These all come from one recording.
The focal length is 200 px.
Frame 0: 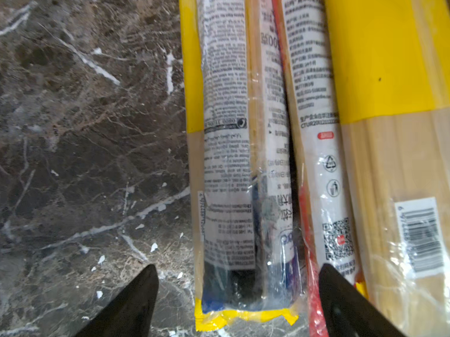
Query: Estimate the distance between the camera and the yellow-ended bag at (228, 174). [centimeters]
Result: 13.2 centimeters.
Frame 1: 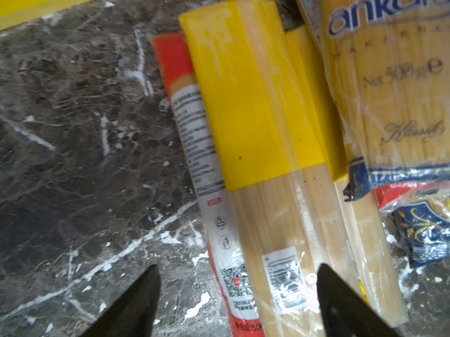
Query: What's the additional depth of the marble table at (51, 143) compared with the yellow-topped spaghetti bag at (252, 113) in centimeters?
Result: 7.3 centimeters.
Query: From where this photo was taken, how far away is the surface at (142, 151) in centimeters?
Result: 21.0 centimeters.
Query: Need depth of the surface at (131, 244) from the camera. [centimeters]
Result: 20.8 centimeters.
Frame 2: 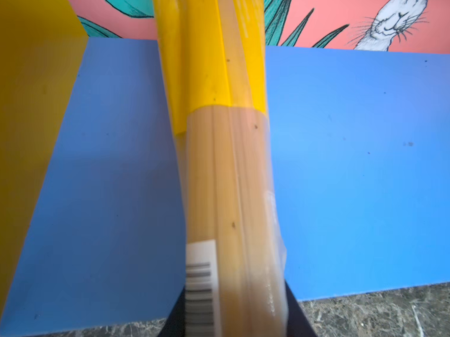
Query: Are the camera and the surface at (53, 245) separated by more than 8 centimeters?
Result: Yep.
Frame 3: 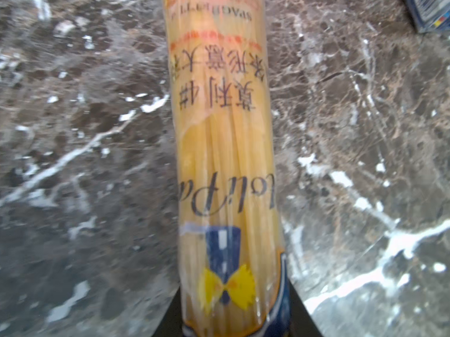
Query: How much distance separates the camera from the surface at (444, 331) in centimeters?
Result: 11.5 centimeters.
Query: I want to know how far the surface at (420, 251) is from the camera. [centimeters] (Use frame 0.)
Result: 10.6 centimeters.
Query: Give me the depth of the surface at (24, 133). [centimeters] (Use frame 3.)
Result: 15.7 centimeters.
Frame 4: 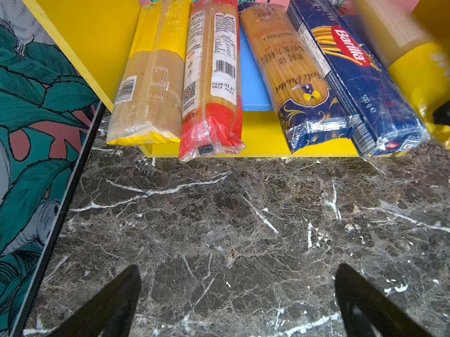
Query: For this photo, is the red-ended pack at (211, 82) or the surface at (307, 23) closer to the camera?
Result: The red-ended pack at (211, 82).
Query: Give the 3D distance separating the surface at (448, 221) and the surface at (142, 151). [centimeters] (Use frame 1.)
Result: 28.5 centimeters.
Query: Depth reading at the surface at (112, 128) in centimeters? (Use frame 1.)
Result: 21.4 centimeters.
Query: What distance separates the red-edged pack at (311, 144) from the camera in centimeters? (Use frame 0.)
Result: 13.0 centimeters.
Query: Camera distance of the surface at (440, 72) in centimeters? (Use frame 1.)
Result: 11.4 centimeters.
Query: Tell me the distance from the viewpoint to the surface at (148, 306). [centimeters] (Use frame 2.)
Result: 11.1 centimeters.
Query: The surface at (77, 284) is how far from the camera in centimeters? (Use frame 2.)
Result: 11.3 centimeters.
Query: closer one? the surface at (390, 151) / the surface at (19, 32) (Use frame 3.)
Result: The surface at (390, 151).
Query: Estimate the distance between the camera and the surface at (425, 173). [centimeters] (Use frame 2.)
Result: 14.8 centimeters.
